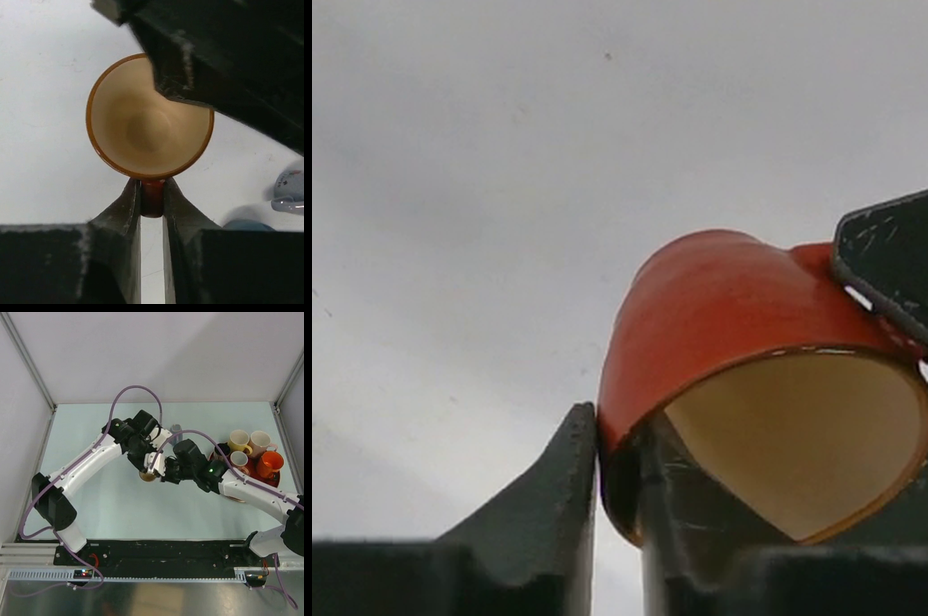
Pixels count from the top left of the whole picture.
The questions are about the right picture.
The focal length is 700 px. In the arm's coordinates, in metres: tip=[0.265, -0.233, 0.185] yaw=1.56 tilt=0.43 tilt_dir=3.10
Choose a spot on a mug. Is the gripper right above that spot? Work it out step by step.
Mug: pixel (721, 307)
Going straight down, the gripper lands at: (619, 420)
Gap right in the picture ≈ 0.019 m
Gap up in the picture ≈ 0.032 m
Picture right, in the arm's axes = (cos(yaw), sin(yaw)) = (cos(1.56), sin(1.56)) = (0.011, 1.000)
Picture up, in the arm's axes = (-sin(yaw), cos(yaw)) = (-1.000, 0.011)
Move = gap right · picture right + gap up · picture up = 0.019 · (0.011, 1.000) + 0.032 · (-1.000, 0.011) = (-0.032, 0.019) m
New position = tip + move = (0.265, -0.233) + (-0.032, 0.019) = (0.233, -0.214) m
Length of the move = √((-0.032)² + 0.019²) = 0.037 m
Lined up (within 0.02 m)? 0.037 ≥ 0.02, so no
